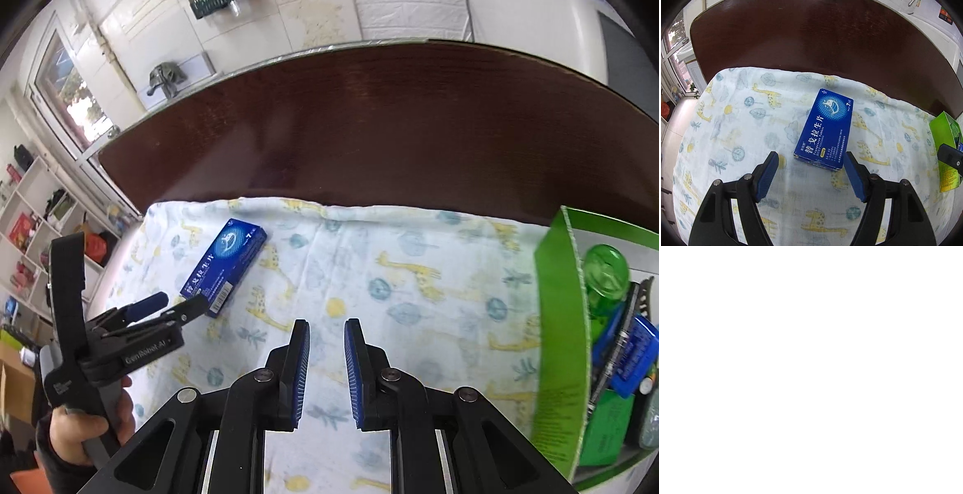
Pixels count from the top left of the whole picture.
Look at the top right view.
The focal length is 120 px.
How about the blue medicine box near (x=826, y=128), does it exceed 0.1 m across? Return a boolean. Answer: false
